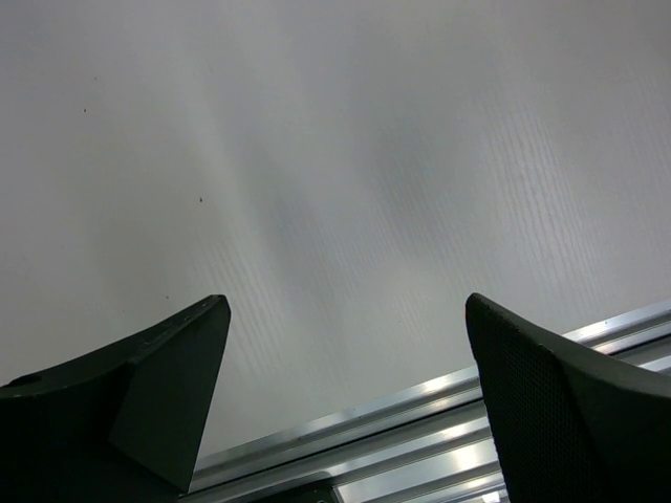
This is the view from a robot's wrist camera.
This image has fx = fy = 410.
> For the point at column 384, row 345 and the point at column 531, row 454, whose distance to the camera is larger?
a: the point at column 531, row 454
b: the point at column 384, row 345
b
> Figure out whether the point at column 99, row 21 or the point at column 521, row 403 is nearer the camera.
a: the point at column 521, row 403
b: the point at column 99, row 21
a
> please estimate depth for the point at column 226, row 415
a: 19.0 inches
b: 13.0 inches
b
> Is the point at column 11, row 312 more than 30 inches from where the picture was taken?
a: Yes
b: No
b
> From the camera, how far is the point at column 62, row 31?
a: 5.3 inches
b: 11.4 inches
b
> Report the point-to-point distance between the point at column 11, row 312 and the point at column 531, row 454.
a: 15.4 inches
b: 6.5 inches
c: 23.5 inches
d: 10.0 inches
a
